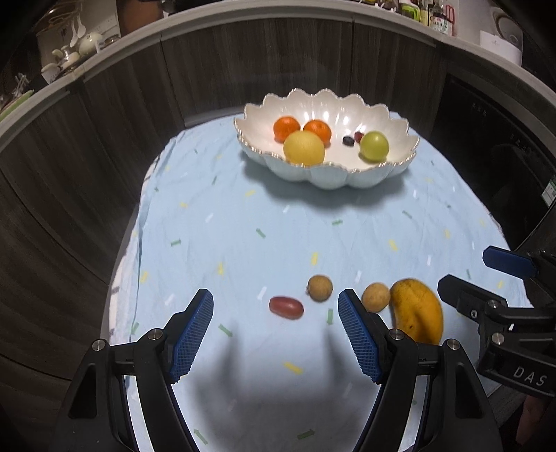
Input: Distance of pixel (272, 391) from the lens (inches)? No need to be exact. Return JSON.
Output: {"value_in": 5}
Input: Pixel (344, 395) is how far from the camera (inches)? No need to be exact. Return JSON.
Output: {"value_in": 5}
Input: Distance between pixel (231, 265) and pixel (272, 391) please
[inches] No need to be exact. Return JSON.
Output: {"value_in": 5}
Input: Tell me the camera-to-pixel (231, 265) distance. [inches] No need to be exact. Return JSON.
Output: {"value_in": 8}
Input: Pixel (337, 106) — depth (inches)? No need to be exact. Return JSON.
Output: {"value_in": 14}
